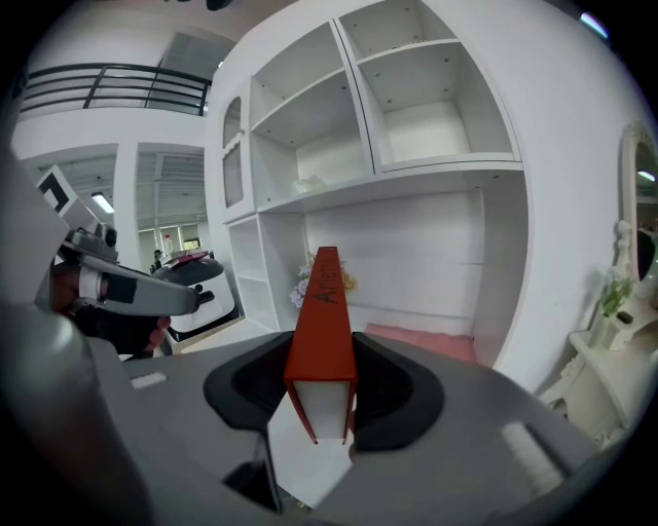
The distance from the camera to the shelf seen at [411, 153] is 16.5 inches.
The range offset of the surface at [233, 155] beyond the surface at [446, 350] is 5.6 inches.
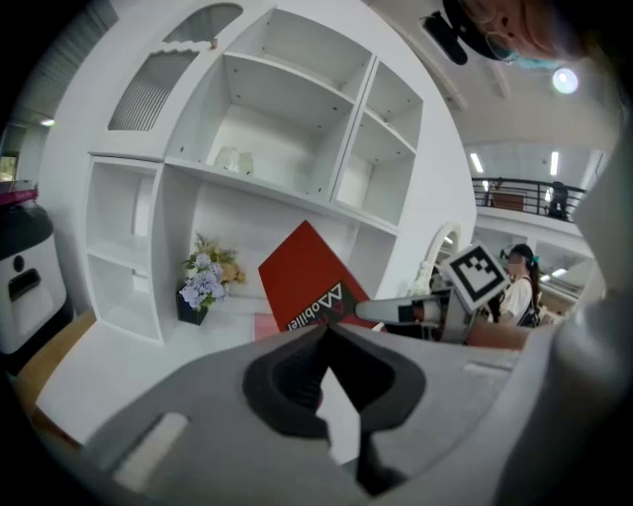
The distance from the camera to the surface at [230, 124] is 15.8 inches.
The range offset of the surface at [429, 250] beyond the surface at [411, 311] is 34.9 inches.
